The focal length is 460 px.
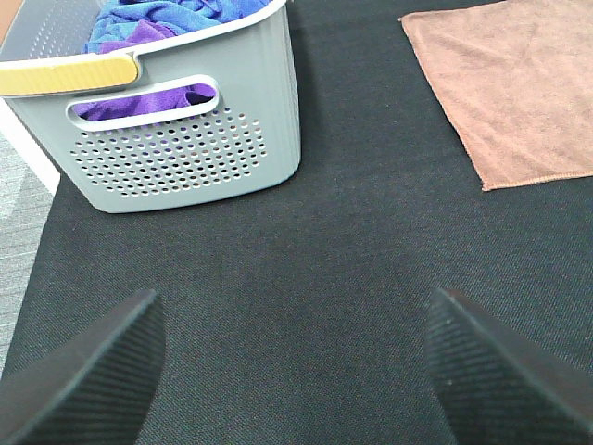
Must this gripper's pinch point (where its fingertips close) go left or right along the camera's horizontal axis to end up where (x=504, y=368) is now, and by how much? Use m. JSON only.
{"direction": "right", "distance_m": 0.038}

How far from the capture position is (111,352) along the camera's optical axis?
89mm

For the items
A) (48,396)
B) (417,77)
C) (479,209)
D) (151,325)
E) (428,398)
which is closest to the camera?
(48,396)

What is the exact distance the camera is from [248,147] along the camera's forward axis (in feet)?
1.38

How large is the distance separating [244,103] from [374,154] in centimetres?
17.2

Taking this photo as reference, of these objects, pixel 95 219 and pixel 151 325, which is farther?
pixel 95 219

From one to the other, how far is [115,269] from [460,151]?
0.36m

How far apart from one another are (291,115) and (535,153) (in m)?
0.25

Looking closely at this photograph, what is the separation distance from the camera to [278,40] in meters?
0.36

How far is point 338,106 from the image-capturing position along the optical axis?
548 millimetres

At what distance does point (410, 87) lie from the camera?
0.55 meters

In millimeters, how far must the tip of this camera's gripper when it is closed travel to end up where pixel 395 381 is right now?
252

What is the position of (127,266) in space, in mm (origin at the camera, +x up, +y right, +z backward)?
(-61, -159, -436)

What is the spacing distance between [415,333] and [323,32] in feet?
1.49

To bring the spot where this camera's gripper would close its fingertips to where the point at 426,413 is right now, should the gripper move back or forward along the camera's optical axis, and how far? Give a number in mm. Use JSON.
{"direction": "forward", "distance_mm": 203}

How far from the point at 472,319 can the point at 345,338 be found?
279 mm

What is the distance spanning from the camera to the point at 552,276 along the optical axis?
1.239 ft

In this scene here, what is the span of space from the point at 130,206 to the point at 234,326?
0.17m

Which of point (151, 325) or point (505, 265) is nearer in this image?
point (151, 325)

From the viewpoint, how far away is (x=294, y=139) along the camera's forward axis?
17.70 inches

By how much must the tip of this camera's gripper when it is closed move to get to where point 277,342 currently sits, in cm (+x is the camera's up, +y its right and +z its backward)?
(-8.1, -1.4, -24.9)

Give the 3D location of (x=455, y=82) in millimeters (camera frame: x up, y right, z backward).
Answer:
(143, 192, -549)

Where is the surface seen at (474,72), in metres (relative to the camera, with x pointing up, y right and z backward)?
(0.156, 0.217, -0.555)

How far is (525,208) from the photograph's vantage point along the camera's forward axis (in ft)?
1.39

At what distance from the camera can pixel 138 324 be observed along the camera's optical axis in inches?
3.97

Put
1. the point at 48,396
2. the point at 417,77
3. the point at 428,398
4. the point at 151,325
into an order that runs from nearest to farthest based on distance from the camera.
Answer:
the point at 48,396
the point at 151,325
the point at 428,398
the point at 417,77
